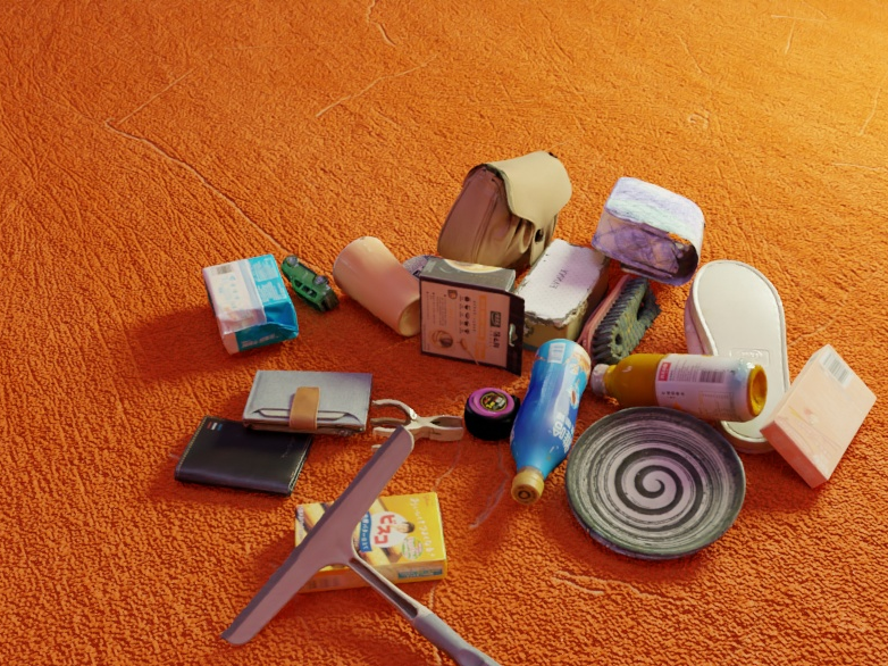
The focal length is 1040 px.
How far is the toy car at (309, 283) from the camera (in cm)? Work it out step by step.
Edges: (283, 259), (335, 307)
Physical size ~ 8.8 cm
Apparent size = sqrt((335 - 283)**2 + (307 - 259)**2) = 71 px
Depth = focal length * physical size / apparent size = 1040 * 8.8 / 71 = 128.9 cm
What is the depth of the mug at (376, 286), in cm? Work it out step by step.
Edges: (340, 251), (419, 331)
Physical size ~ 13.6 cm
Apparent size = sqrt((419 - 340)**2 + (331 - 251)**2) = 112 px
Depth = focal length * physical size / apparent size = 1040 * 13.6 / 112 = 126.3 cm
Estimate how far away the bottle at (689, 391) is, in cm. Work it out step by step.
Edges: (590, 380), (767, 391)
Physical size ~ 19.0 cm
Apparent size = sqrt((767 - 590)**2 + (391 - 380)**2) = 177 px
Depth = focal length * physical size / apparent size = 1040 * 19.0 / 177 = 111.6 cm
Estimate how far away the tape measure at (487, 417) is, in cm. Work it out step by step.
Edges: (463, 412), (517, 412)
Physical size ~ 5.7 cm
Apparent size = 517 - 463 = 54 px
Depth = focal length * physical size / apparent size = 1040 * 5.7 / 54 = 109.8 cm
